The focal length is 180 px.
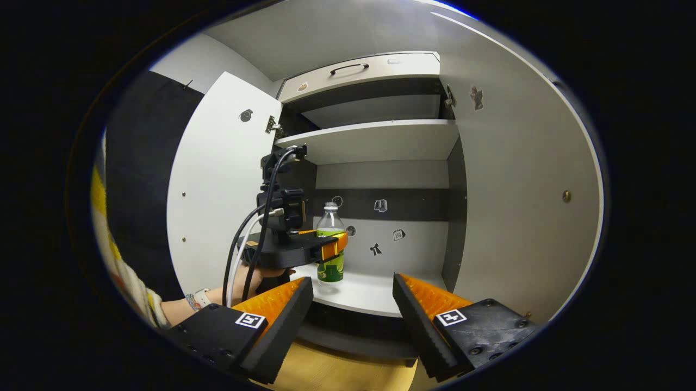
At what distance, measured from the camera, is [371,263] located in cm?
53.2

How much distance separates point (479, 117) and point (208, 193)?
484mm

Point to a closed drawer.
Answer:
(358, 67)

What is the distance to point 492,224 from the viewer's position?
0.152 m

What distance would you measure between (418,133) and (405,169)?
0.624 feet

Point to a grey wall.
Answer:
[228,54]

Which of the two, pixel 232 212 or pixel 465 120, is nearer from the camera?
pixel 465 120

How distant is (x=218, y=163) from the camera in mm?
282

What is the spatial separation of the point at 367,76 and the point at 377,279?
63.8 centimetres

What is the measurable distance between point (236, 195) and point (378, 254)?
0.450 metres

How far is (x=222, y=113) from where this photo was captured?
26.2cm

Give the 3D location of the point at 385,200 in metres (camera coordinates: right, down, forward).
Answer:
(0.114, 0.003, 0.539)

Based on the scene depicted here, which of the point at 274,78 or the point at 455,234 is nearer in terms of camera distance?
the point at 455,234

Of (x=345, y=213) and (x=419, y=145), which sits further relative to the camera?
(x=345, y=213)

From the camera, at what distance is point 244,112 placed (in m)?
0.318

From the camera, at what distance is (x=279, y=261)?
188mm

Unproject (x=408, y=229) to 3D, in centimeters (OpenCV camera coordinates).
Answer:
(18.1, 10.3, 50.3)

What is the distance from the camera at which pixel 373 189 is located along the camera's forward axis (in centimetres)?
55.7

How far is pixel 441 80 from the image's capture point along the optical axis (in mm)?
279
